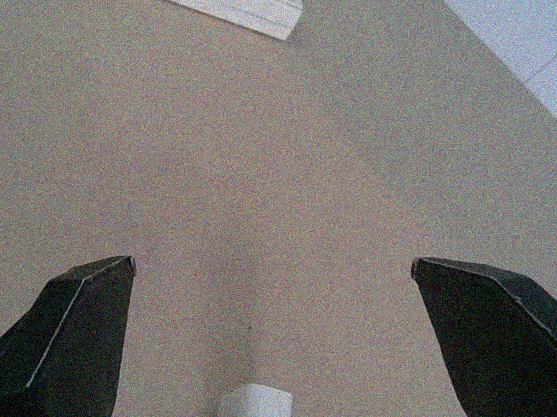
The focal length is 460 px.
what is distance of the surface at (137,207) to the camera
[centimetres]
Looks like 24.5 cm.

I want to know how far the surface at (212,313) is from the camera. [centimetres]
I'd estimate 23.3 cm.

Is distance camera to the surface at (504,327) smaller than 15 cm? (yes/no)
yes

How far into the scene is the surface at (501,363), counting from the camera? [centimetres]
Its depth is about 7.6 cm.

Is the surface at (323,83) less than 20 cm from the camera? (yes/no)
no

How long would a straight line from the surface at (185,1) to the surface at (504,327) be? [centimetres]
That's roughly 35.3 cm.

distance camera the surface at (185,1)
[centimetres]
Around 35.8 cm.

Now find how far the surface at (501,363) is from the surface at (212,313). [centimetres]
About 17.5 cm apart.

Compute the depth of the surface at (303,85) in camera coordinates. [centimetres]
Looks like 39.8 cm.

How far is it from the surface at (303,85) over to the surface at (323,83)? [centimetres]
Just about 2.6 cm.

